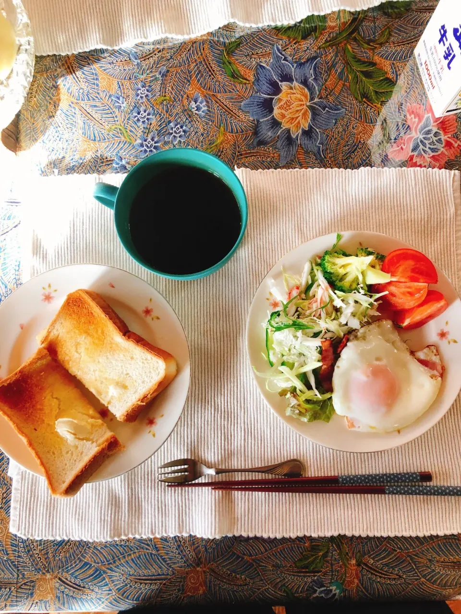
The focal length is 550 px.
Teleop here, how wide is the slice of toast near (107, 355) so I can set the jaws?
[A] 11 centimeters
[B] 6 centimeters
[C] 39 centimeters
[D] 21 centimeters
B
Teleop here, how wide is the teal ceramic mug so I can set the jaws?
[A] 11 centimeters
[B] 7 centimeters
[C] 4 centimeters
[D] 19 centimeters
A
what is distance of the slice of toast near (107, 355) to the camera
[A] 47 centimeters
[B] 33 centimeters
A
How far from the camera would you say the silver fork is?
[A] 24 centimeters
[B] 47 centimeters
B
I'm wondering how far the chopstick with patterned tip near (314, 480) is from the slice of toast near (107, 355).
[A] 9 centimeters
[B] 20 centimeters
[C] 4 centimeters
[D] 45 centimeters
B
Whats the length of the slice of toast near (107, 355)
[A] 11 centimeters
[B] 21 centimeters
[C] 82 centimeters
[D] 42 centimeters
A
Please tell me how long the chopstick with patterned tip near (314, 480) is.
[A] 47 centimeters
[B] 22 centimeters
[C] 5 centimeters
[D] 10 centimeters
B
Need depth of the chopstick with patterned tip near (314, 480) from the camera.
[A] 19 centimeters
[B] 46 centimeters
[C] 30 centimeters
B
